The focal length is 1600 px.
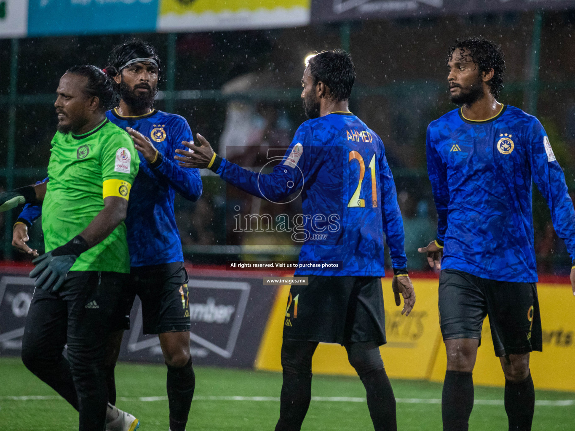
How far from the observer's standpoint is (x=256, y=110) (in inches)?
1083

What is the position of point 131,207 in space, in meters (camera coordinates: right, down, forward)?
(-0.88, -0.04, 9.08)

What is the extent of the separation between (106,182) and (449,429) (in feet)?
6.84

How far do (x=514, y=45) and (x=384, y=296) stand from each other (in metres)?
15.8

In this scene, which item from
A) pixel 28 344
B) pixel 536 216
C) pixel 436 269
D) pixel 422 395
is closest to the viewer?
pixel 28 344

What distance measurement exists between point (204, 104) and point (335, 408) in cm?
1539

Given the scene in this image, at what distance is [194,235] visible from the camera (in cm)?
2453

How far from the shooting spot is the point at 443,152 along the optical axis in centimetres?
873

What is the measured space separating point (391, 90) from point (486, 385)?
7.57m

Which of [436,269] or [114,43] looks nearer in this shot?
[436,269]

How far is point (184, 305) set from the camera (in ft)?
29.9

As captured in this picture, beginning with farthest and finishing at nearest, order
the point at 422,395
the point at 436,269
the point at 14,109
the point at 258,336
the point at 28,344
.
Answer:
1. the point at 14,109
2. the point at 258,336
3. the point at 422,395
4. the point at 436,269
5. the point at 28,344

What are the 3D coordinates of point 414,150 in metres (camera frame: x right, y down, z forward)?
(2.50, -1.29, 31.54)

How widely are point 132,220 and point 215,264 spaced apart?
15.7 metres

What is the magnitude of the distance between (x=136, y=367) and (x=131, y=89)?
8.41 meters

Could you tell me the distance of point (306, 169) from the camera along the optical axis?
8071mm

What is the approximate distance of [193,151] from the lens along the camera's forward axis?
791 cm

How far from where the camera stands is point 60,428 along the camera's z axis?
1068 cm

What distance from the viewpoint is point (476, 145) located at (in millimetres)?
8494

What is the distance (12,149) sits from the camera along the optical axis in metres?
26.1

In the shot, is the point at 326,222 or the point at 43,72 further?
the point at 43,72

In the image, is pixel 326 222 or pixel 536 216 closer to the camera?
pixel 326 222

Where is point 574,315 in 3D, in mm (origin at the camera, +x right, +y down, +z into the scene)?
(2759, 962, 15388)
